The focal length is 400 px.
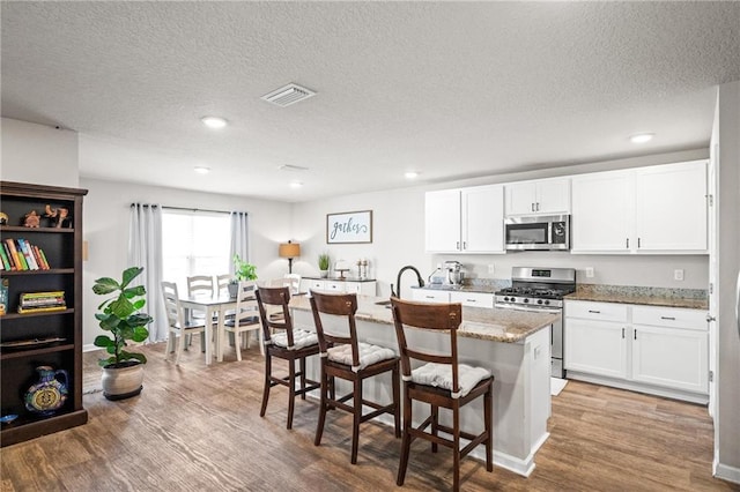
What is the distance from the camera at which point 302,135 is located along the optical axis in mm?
3574

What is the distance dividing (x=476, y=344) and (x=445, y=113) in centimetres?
169

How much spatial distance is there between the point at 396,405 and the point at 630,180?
3333 mm

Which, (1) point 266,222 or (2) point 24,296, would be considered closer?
(2) point 24,296

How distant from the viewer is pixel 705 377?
139 inches

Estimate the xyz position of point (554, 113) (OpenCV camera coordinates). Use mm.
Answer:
(1375, -987, 3006)

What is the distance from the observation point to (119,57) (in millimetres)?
2141

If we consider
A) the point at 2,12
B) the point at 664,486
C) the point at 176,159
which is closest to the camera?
the point at 2,12

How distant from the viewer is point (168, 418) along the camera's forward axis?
3328 mm

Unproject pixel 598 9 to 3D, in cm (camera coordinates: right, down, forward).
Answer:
(98, -102, 174)

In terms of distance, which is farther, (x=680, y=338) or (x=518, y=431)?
(x=680, y=338)

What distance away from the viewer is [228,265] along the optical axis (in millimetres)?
7223

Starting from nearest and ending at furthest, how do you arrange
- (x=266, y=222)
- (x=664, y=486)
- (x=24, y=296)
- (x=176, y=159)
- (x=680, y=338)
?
(x=664, y=486)
(x=24, y=296)
(x=680, y=338)
(x=176, y=159)
(x=266, y=222)

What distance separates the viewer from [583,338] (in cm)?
416

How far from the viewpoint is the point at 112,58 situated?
2.15 metres

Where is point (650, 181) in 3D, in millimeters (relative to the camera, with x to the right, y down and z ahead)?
(2787, -638, 4008)

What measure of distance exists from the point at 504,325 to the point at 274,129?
2.39 m

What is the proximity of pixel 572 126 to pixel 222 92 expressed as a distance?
2.71 metres

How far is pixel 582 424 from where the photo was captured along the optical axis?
3188 millimetres

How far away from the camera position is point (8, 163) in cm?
305

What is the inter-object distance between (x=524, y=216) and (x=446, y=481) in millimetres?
3341

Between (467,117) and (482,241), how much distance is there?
241cm
